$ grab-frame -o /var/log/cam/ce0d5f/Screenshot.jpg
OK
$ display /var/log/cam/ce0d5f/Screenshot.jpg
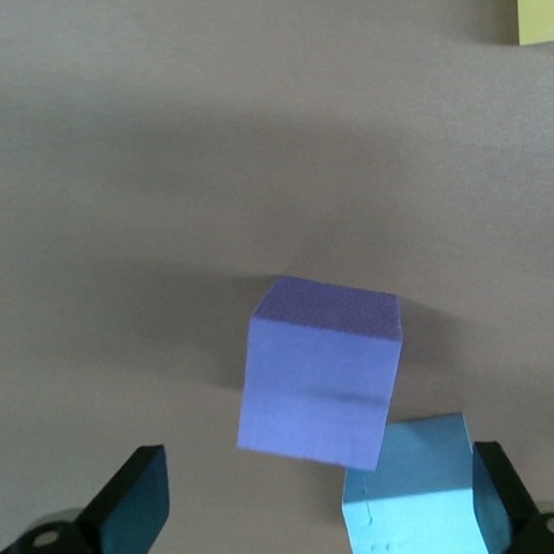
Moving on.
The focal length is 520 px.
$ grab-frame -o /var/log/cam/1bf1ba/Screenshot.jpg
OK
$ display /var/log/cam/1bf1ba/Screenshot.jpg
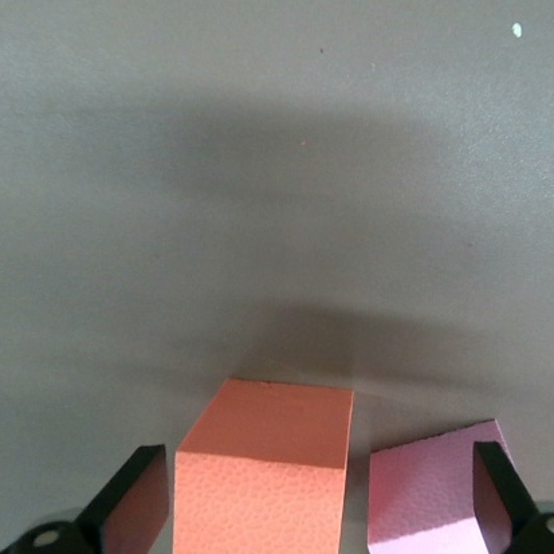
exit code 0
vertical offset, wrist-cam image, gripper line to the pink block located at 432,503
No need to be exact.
Down by 3 centimeters.
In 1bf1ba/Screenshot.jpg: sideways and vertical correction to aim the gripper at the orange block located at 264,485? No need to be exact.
Left by 2 centimeters, down by 2 centimeters.
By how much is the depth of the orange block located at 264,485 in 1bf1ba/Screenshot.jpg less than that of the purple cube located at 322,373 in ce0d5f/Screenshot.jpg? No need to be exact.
3 centimeters.
